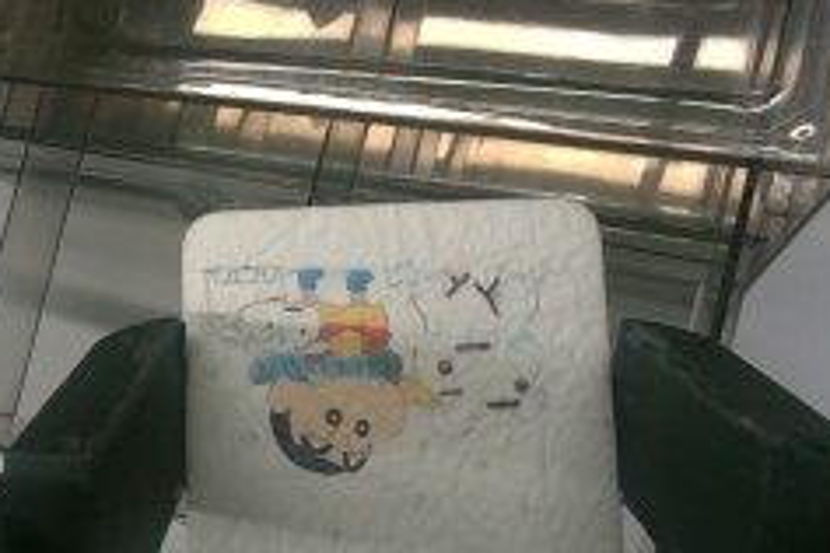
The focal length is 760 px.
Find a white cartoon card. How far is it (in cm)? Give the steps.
Position in the image: (407, 512)
Edge pixels: (191, 425), (611, 411)
Apparent size = √((611 - 191)² + (425 - 411)²) = 420 px
Physical size ≈ 4.8 cm
Depth = focal length · physical size / apparent size = 760 · 4.8 / 420 = 8.7 cm
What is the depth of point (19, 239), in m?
0.17
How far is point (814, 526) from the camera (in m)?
0.06
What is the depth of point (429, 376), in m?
0.09
